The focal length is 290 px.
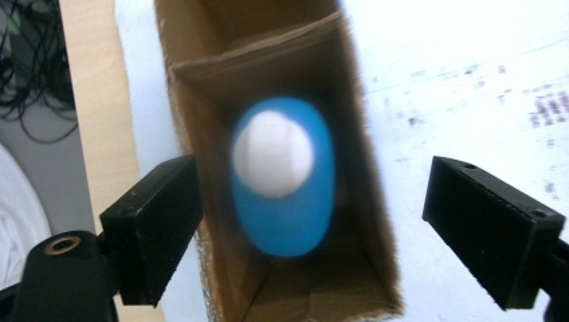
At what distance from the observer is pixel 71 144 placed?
1109 millimetres

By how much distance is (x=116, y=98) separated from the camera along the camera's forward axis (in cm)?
36.2

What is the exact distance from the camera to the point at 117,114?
0.360 meters

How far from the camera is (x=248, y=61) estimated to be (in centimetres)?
16.9

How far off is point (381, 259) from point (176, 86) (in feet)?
0.477

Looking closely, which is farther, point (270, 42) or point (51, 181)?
point (51, 181)

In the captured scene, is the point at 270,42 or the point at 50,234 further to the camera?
the point at 50,234

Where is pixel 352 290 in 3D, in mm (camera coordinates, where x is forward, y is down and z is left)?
(168, 75, -39)

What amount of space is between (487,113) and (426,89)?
6.5cm

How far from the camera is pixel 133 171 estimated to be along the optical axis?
0.352m

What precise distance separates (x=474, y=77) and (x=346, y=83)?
0.211 metres

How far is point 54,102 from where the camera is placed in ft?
3.588

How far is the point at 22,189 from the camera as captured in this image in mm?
1108

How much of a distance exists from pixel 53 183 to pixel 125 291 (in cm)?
135.1

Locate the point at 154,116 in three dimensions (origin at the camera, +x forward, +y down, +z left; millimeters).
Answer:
(345, -54, 154)

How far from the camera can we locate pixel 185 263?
316 mm

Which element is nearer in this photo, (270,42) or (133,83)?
(270,42)
